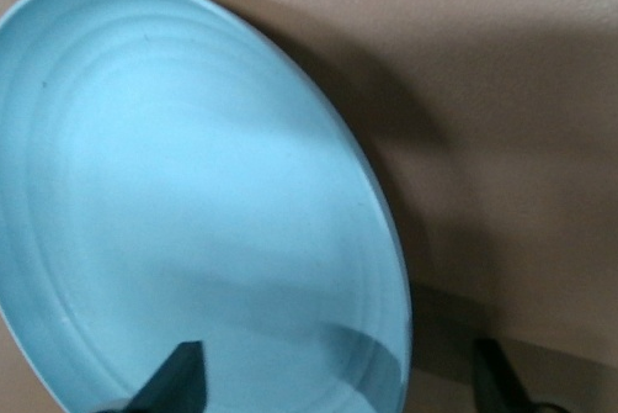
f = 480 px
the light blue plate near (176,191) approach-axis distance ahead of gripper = 29 millimeters
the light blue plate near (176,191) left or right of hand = Left
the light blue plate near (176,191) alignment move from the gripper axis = Left: 65 millimeters and up: 50 millimeters
